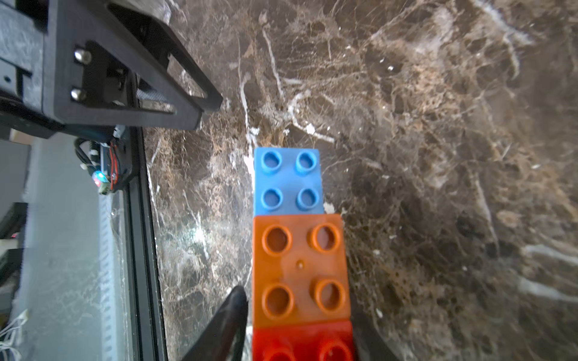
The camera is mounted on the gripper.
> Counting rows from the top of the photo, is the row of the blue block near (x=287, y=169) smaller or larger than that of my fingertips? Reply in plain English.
The row number is smaller for the blue block near (x=287, y=169).
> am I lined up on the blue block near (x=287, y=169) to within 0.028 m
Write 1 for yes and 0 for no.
0
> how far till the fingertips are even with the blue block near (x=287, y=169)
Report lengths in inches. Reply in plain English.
Along where the gripper points, the separation between its tips and the blue block near (x=287, y=169) is 0.6 in.
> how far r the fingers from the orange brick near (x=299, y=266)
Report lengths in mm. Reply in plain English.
The orange brick near (x=299, y=266) lies roughly 39 mm from the fingertips.
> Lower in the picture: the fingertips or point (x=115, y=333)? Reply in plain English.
Point (x=115, y=333) is lower in the picture.
